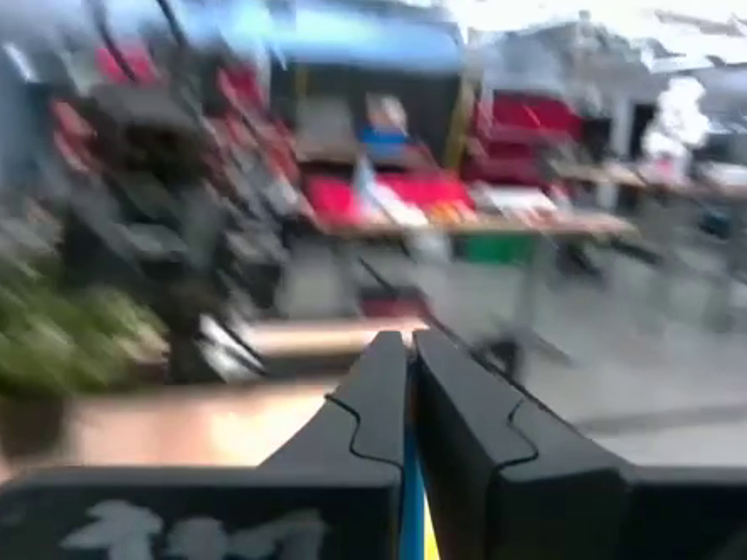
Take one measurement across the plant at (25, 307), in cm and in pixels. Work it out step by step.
Actual span ~ 12.2 cm
Edge pixels: (22, 401), (28, 255)
Span in the image = sqrt((28 - 22)**2 + (401 - 255)**2) = 146 px
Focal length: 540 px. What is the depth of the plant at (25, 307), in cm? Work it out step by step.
Distance = focal length * actual span / span in the image = 540 * 12.2 / 146 = 45.1 cm
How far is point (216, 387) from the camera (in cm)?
64.7
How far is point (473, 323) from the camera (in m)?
3.27
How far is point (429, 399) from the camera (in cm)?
8.4
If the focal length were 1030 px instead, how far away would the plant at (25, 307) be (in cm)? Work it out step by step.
Distance = focal length * actual span / span in the image = 1030 * 12.2 / 146 = 86.1 cm
